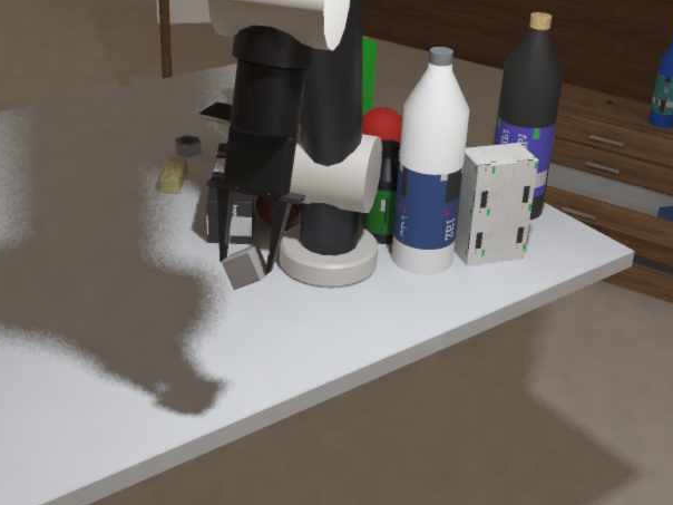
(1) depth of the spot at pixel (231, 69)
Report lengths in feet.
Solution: 7.1 ft
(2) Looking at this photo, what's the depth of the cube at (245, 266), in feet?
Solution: 3.6 ft
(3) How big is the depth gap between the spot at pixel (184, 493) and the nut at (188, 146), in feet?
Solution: 1.7 ft
